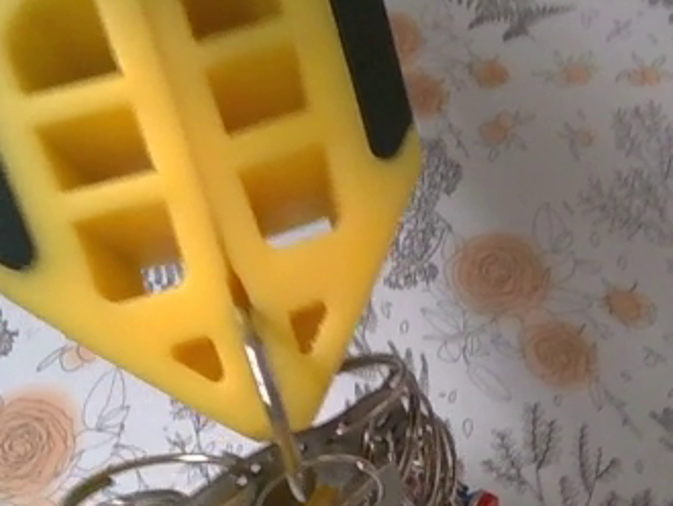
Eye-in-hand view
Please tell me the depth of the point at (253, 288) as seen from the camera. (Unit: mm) Somewhere near 94 millimetres.
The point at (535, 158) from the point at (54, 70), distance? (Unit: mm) ~297 millimetres
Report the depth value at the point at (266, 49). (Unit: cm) Estimated at 9.0 centimetres.
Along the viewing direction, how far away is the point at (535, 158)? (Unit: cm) That's 36.4 centimetres.
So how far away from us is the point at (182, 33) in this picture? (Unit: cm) Around 8.8 centimetres.
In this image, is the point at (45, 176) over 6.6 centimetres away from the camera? Yes.
